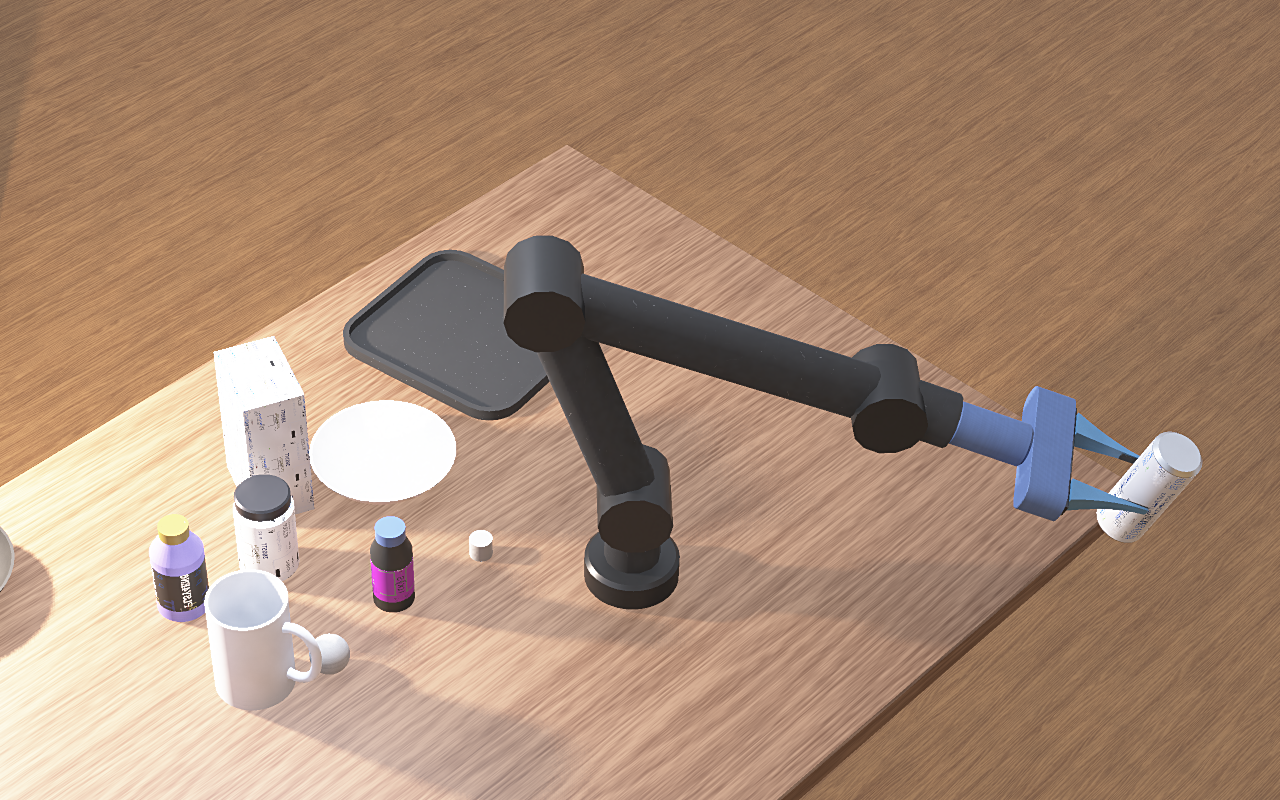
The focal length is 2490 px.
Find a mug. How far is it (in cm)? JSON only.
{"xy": [255, 640], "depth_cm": 233.0}
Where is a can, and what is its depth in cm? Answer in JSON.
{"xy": [1151, 485], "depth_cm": 243.5}
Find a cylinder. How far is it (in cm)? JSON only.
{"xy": [481, 545], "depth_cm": 253.5}
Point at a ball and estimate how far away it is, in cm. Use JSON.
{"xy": [333, 653], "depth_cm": 240.6}
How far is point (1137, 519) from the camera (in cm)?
247.6
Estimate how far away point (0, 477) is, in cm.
360.0
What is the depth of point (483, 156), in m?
4.194
